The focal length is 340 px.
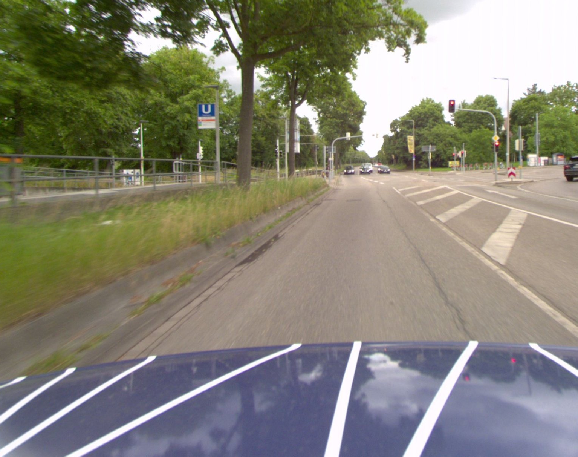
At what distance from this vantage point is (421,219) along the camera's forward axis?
9.29m

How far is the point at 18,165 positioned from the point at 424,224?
330 inches

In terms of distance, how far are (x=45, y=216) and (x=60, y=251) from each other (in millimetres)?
3762

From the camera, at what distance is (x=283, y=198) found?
38.1 feet

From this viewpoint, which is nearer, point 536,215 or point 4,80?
point 4,80

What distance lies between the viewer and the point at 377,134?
47.0 m

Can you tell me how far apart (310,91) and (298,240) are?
1245 centimetres

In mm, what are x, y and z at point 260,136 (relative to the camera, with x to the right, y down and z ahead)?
(-3980, -14145, 53158)

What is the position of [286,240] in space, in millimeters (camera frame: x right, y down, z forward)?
(33, 266, 8333)

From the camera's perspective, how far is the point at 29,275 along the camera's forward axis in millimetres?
3484

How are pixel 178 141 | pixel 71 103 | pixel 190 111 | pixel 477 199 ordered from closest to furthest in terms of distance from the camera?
pixel 477 199
pixel 71 103
pixel 190 111
pixel 178 141

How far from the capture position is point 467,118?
66.4m

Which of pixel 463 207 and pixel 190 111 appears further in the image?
pixel 190 111

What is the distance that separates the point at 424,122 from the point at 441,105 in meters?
6.28

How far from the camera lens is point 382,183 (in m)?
27.8

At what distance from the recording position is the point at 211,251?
6.19m

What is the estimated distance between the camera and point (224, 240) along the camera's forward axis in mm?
6911

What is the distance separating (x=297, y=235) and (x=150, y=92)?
4454mm

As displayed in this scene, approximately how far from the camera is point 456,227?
789 cm

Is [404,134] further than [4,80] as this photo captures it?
Yes

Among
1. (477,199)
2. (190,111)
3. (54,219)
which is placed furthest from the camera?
(190,111)

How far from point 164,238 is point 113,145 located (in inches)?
1150

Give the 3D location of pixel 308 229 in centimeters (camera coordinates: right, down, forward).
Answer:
(62, 3, 959)
